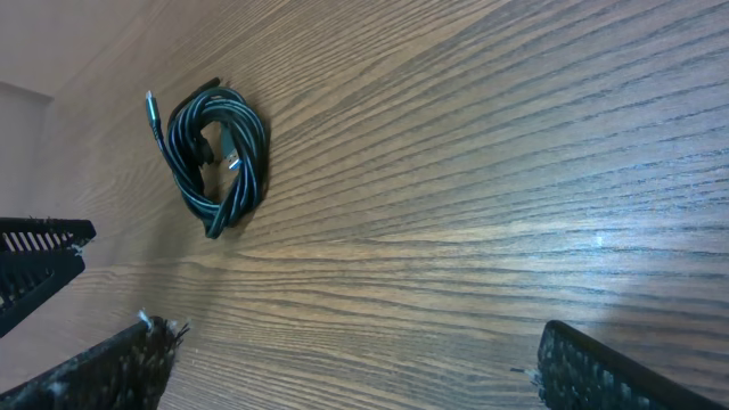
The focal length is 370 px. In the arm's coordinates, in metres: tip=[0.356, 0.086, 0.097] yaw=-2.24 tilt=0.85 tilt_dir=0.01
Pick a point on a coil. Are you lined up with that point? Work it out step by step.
Coil: pixel (253, 160)
Spot straight below the gripper: (489, 309)
Error right in the picture ~ -0.172 m
Error up in the picture ~ 0.104 m
Picture right, in the arm's axes = (cos(yaw), sin(yaw)) = (cos(-2.24), sin(-2.24)) = (-0.620, -0.784)
Picture up, in the arm's axes = (-sin(yaw), cos(yaw)) = (0.784, -0.620)
Move = error right * picture right + error up * picture up = -0.172 * (-0.620, -0.784) + 0.104 * (0.784, -0.620) = (0.188, 0.070) m
Target = tip + move = (0.356, 0.086) + (0.188, 0.070) = (0.544, 0.156) m
Distance to move = sqrt(0.188**2 + 0.070**2) = 0.201 m
Lined up (within 0.02 m)? 0.201 >= 0.02, so no
